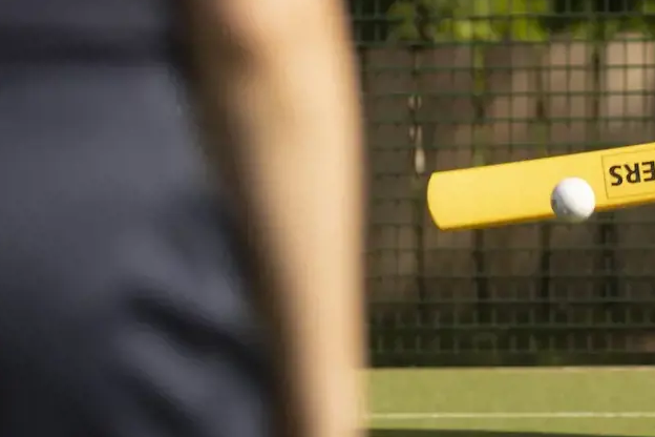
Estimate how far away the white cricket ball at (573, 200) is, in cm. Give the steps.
Opposite edges: (573, 176), (573, 223)
Real size ≈ 8.7 cm
Size in the image = 223 − 176 = 47 px
Focal length ≈ 4790 px
Distance = focal length × real size / size in the image = 4790 × 8.7 / 47 = 886.7 cm
